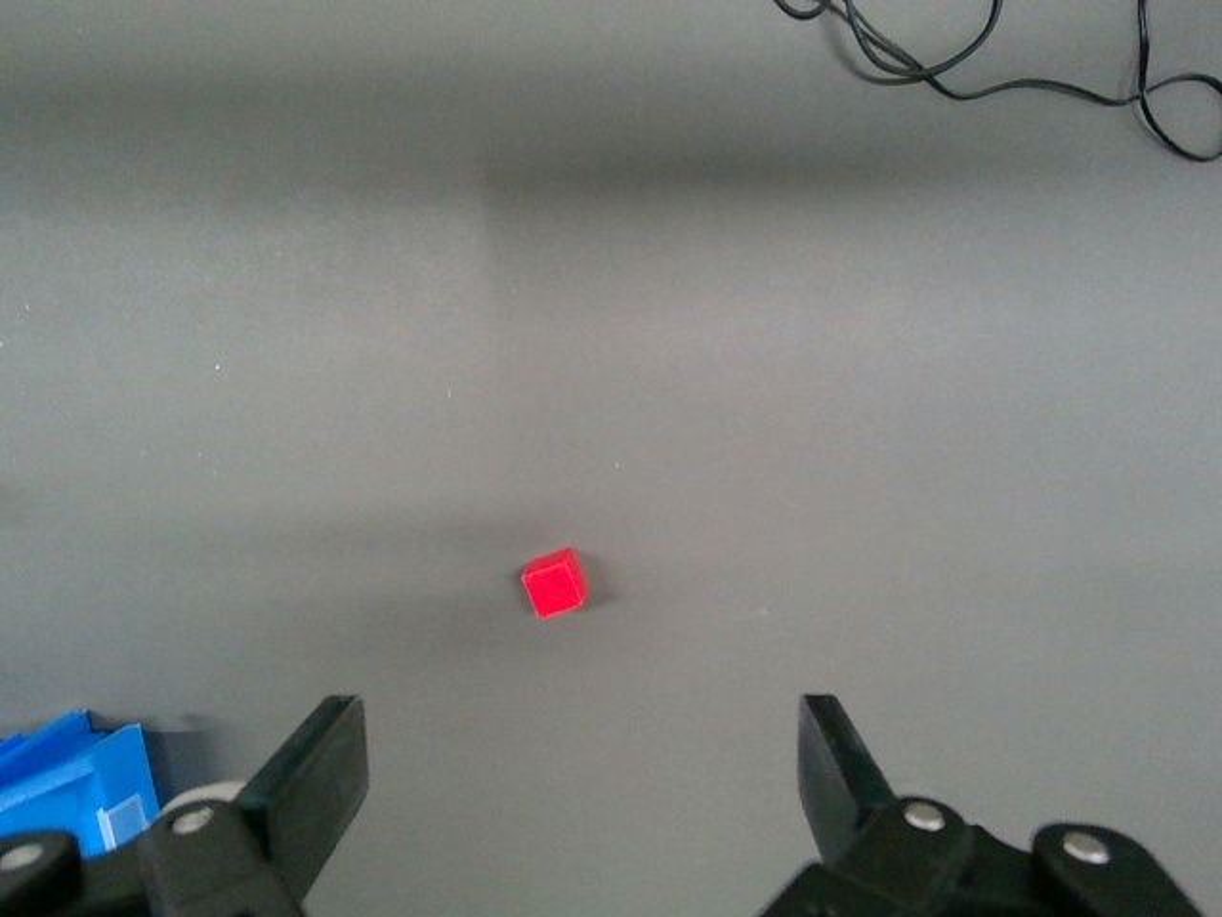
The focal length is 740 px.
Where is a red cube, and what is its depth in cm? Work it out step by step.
Position in the image: (554, 583)
Edge pixels: (544, 554), (566, 611)
Span in the image = √((566 - 544)² + (611 - 554)²) = 61 px
Physical span ≈ 4.6 cm
Depth = focal length · physical span / span in the image = 740 · 4.6 / 61 = 55.8 cm
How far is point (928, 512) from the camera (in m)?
0.567
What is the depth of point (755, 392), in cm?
55.5
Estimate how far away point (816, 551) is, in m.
0.573
